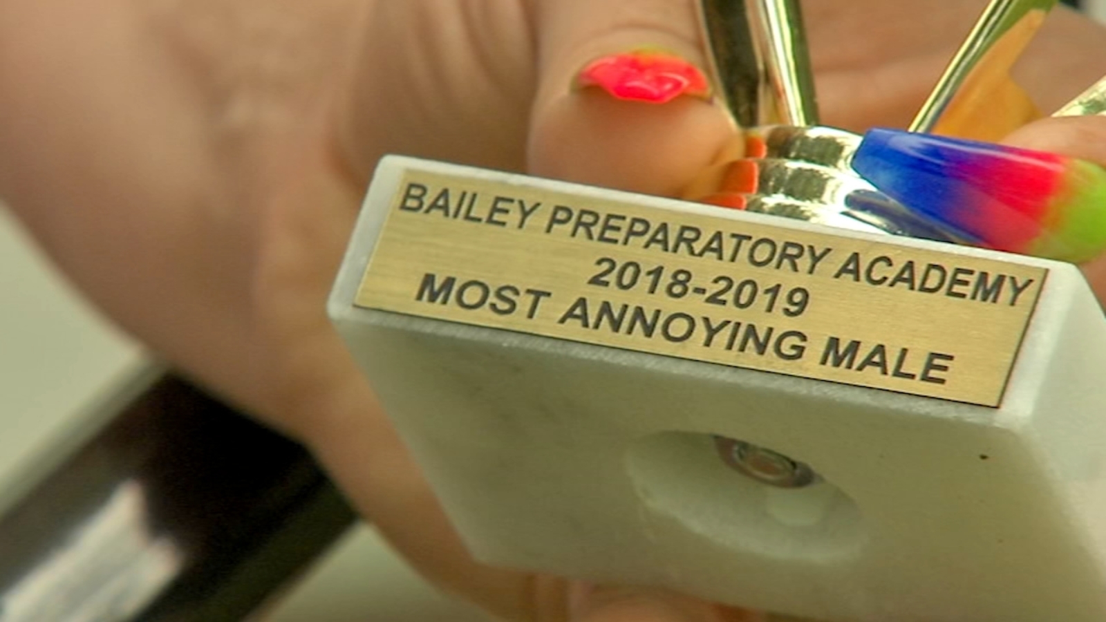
Between the screw hole in trophy base and the gold plaque, the one that comes first in depth is the gold plaque.
The long acrylic nail seen at (x=645, y=77) appears at a camera distance of 21.5 cm.
The estimated depth of the point at (x=1047, y=325) from the camera is 18.2 cm.
The point at (x=472, y=69) has a depth from the camera of 27.6 cm.
Seen from the camera, the point at (x=874, y=27) lies at a depth of 26.7 cm.
In camera coordinates, the point at (x=1072, y=43) has a depth of 27.2 cm.
